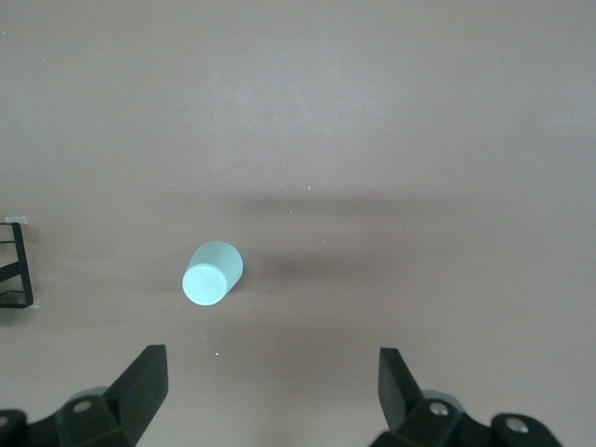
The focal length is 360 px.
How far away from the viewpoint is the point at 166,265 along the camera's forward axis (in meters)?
0.538

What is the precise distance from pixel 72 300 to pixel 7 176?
202 millimetres

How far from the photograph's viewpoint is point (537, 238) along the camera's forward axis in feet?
1.709

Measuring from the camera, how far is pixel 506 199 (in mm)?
510

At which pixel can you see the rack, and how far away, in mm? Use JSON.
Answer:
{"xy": [14, 270], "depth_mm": 521}

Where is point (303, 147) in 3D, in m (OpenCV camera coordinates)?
(0.004, -0.107, 0.499)

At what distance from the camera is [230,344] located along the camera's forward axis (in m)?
0.564

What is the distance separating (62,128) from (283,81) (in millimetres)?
314

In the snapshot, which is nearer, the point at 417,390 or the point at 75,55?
the point at 417,390

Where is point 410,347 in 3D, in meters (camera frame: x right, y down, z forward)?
(0.172, 0.192, 0.561)

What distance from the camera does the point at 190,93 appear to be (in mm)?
485

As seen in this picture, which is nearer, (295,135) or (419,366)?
(295,135)

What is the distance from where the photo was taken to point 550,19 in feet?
1.512

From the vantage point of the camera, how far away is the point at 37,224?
0.528 metres

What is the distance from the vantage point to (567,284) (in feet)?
1.756

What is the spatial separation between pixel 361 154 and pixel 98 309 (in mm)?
463

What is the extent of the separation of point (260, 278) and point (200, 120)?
0.241 metres
